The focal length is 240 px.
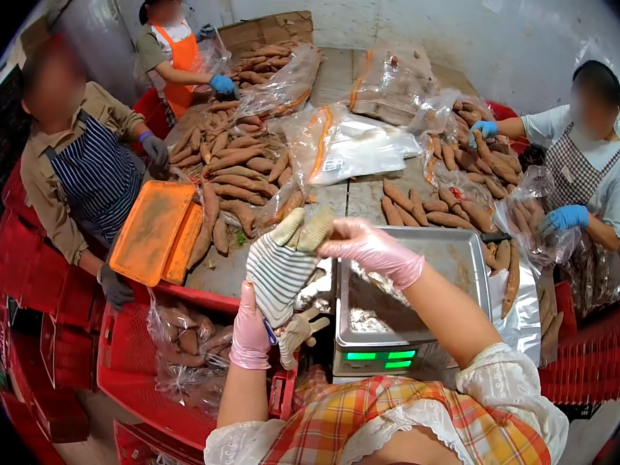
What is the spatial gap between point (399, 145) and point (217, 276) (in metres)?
0.678

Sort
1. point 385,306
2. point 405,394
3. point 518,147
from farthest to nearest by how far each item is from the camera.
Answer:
point 518,147, point 385,306, point 405,394

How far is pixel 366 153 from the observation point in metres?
0.720

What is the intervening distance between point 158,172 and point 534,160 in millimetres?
3006

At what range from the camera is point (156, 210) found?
572 millimetres

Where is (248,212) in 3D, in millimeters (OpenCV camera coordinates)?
(-161, -53, 607)

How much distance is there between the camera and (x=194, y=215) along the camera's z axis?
1.957 ft

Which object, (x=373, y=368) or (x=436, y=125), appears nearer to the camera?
(x=373, y=368)

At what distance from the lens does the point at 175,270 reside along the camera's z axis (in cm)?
52.7

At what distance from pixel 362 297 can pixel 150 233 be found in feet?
1.830

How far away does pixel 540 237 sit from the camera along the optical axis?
1.520 feet

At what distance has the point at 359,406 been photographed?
0.781 feet

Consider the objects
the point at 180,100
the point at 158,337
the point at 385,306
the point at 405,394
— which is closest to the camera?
the point at 405,394

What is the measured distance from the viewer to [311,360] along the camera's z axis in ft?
3.254

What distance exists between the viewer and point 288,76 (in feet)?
2.584

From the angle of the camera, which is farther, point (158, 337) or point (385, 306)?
point (158, 337)

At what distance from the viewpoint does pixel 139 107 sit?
5.426ft

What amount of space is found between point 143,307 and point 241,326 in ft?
2.045

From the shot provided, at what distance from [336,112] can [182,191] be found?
54.5cm

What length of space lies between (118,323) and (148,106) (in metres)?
1.984

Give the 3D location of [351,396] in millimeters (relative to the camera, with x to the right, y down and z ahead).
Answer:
(52, 217, 257)

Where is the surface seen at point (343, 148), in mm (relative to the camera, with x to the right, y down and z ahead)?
(112, -285, 768)
